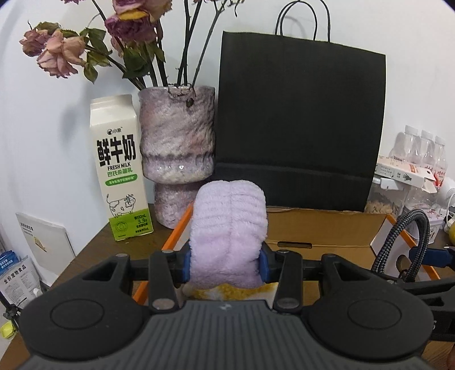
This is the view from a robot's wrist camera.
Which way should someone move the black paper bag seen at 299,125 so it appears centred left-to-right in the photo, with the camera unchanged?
Left
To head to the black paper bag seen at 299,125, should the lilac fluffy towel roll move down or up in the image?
Up
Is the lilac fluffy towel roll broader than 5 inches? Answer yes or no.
No
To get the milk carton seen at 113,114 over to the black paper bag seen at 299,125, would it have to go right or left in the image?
Right
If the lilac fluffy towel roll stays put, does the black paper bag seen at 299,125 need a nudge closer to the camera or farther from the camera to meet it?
Closer
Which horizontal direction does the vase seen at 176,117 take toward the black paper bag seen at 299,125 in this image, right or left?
Right
